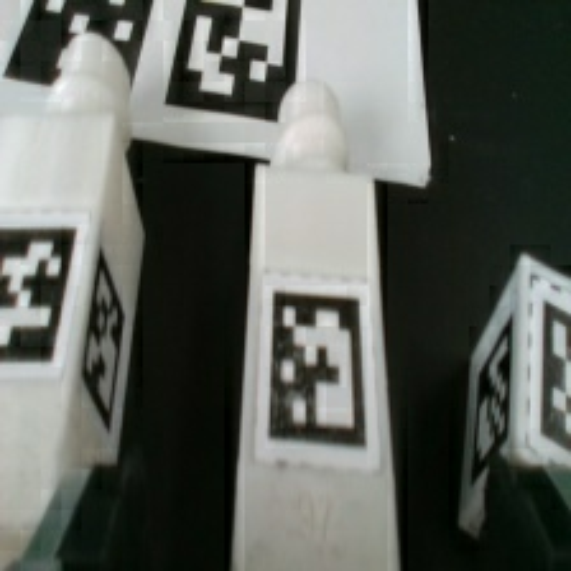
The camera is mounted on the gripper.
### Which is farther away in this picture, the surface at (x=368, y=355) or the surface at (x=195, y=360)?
The surface at (x=195, y=360).

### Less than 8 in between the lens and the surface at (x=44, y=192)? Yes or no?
Yes.

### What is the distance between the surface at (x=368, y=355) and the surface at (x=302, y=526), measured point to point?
0.9 in.

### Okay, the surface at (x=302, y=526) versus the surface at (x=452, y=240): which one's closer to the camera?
The surface at (x=302, y=526).

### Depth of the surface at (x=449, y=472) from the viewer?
4.3 in.

